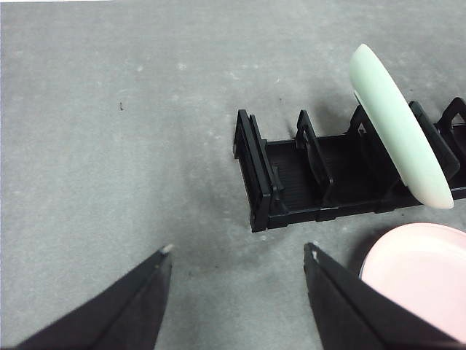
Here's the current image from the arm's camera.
Query: Tell me the actual length of the green plate. (in centimeters)
Result: 17.2 centimetres.
Query: What depth does the camera see the green plate at in centimeters?
Result: 29.7 centimetres.
Query: Would a ruler show the green plate as wider than 5.9 centimetres?
Result: No.
